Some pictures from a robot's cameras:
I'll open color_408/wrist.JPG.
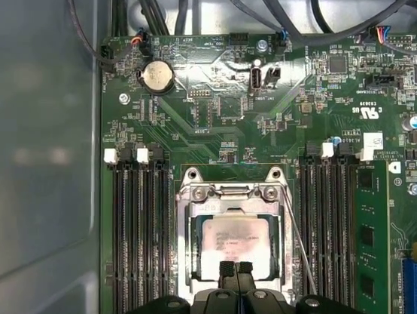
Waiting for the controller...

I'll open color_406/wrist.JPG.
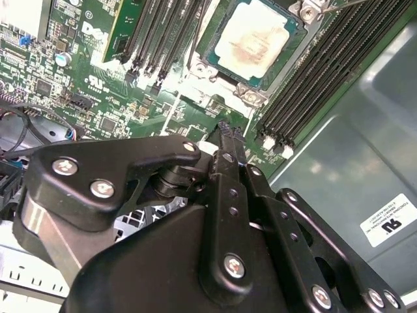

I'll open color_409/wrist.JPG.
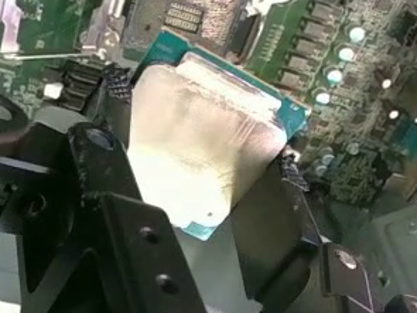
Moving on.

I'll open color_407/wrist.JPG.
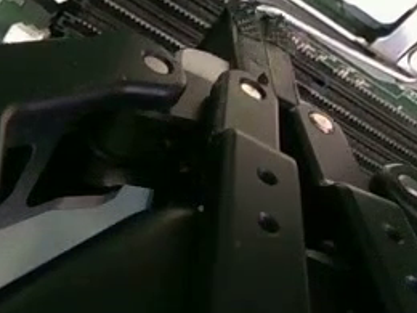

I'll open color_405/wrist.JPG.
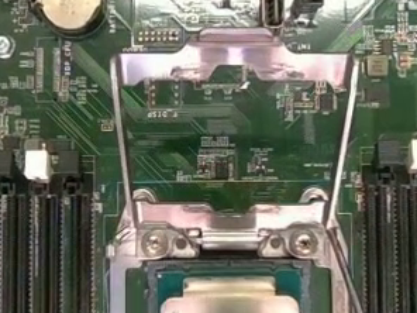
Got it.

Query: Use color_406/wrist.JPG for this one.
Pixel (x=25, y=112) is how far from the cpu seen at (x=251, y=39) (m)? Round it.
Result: Roughly 0.20 m
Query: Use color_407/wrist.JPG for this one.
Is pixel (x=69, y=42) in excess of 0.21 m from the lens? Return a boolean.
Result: False
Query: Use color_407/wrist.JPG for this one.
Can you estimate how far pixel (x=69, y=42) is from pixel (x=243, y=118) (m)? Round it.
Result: Roughly 0.03 m
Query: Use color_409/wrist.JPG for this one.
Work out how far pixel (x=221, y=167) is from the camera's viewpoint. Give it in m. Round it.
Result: Roughly 0.15 m
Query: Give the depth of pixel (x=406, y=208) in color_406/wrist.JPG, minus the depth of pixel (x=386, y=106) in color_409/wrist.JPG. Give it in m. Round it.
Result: -0.21 m
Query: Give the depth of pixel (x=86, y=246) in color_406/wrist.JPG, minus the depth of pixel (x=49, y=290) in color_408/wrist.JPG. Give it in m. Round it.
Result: -0.08 m
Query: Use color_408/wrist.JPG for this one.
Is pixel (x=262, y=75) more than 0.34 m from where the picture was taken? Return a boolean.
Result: False
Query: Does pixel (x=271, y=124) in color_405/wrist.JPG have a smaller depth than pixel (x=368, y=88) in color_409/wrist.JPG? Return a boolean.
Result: True
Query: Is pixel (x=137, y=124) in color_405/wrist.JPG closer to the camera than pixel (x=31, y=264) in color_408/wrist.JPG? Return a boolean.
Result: False
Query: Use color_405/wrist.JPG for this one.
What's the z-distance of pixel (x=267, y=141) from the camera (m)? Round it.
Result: Roughly 0.18 m
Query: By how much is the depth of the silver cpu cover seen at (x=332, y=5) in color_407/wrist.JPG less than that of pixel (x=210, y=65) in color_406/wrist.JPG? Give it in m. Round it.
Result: 0.03 m
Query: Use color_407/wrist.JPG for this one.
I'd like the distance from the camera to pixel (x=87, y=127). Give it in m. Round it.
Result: Roughly 0.10 m
